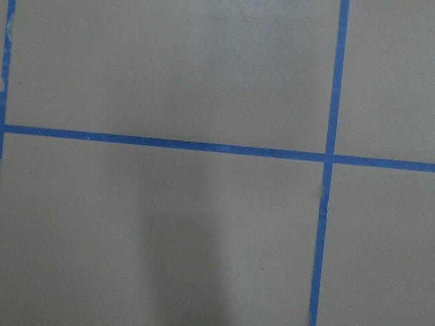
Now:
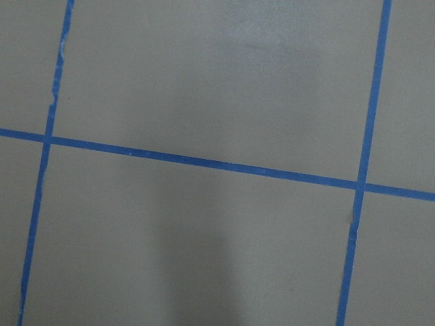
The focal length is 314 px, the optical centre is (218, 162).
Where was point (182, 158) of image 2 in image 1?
[142, 140]
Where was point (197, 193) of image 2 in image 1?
[160, 175]
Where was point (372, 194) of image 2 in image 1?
[340, 166]
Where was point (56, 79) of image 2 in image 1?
[5, 64]
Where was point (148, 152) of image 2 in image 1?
[106, 135]
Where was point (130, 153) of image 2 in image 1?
[87, 138]
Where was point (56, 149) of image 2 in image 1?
[11, 138]
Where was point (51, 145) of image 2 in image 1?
[5, 134]
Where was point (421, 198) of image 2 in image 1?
[392, 167]
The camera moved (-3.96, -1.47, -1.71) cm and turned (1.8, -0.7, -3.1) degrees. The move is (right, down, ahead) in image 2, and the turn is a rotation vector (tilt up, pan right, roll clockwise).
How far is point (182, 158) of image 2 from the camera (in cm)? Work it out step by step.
Same point in image 1: (142, 140)
Lens distortion: small
With the camera's turn undone = (142, 140) rotated by (-1.8, 0.7, 3.1) degrees = (147, 146)
Parallax in x = 147 − 182 = -35 px
Pixels from centre = 147 − 218 = -71 px
Depth = (focal length × move right − pixels from centre × move ahead) / parallax = (314 × (-3.96) − (-71) × (-1.71)) / (-35) = (-1243.44 − 121.41) / (-35) = -1364.85 / (-35) = 39.0 cm
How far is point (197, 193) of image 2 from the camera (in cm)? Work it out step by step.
Same point in image 1: (160, 175)
Lens distortion: small
With the camera's turn undone = (160, 175) rotated by (-1.8, 0.7, 3.1) degrees = (163, 182)
Parallax in x = 163 − 197 = -34 px
Pixels from centre = 163 − 218 = -55 px
Depth = (focal length × move right − pixels from centre × move ahead) / parallax = (314 × (-3.96) − (-55) × (-1.71)) / (-34) = (-1243.44 − 94.05) / (-34) = -1337.49 / (-34) = 39.3 cm
